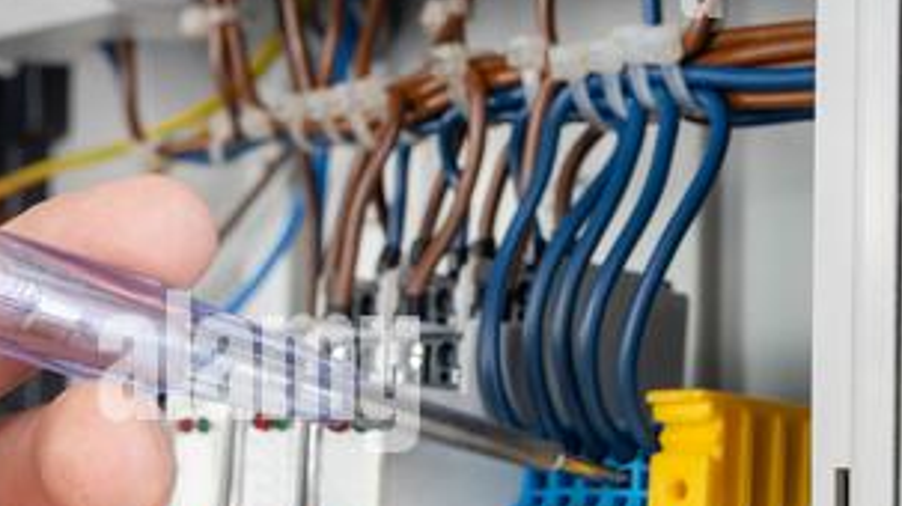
**Quick check: width of the blue wire at pixel (614,275) in centimetres? Answer in a sentence.**
The width of the blue wire at pixel (614,275) is 0.4 cm.

**What is the distance between the blue wire at pixel (614,275) and the transparent plastic screwdriver shaft at pixel (52,308), measured point to point in centimetres? Answer in a sentence.**
The straight-line distance between the blue wire at pixel (614,275) and the transparent plastic screwdriver shaft at pixel (52,308) is 10.4 cm.

**what is distance of the transparent plastic screwdriver shaft at pixel (52,308) to the camera
[centimetres] Answer in a sentence.**
The depth of the transparent plastic screwdriver shaft at pixel (52,308) is 36.3 cm.

**Depth comparison between the blue wire at pixel (614,275) and the yellow wire at pixel (105,150): which is farther? Answer in a sentence.**
Of the blue wire at pixel (614,275) and the yellow wire at pixel (105,150), the one sitting further away is the yellow wire.

